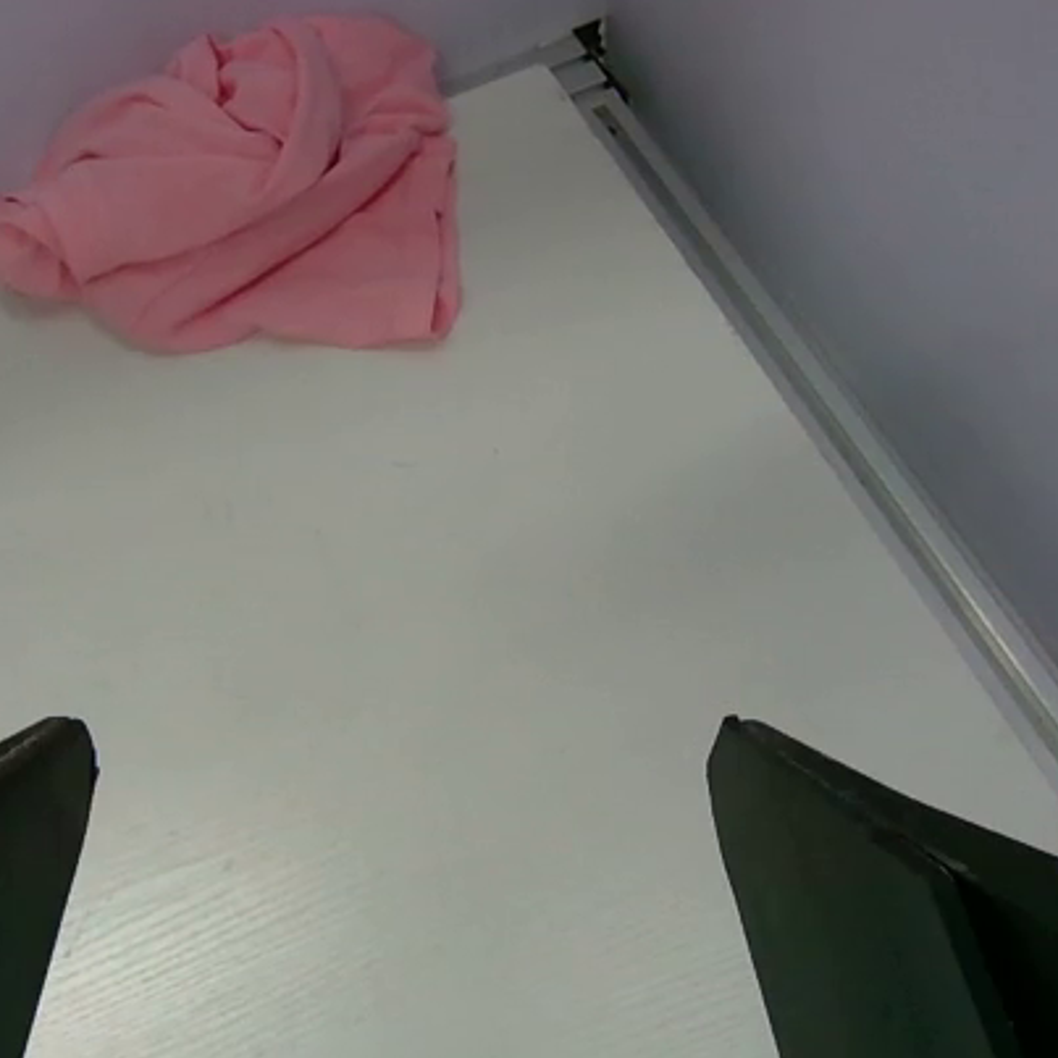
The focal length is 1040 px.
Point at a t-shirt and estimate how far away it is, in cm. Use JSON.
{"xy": [245, 182], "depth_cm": 53.9}
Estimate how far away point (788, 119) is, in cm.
49.5
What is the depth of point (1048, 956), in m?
0.070
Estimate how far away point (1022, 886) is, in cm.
8.1
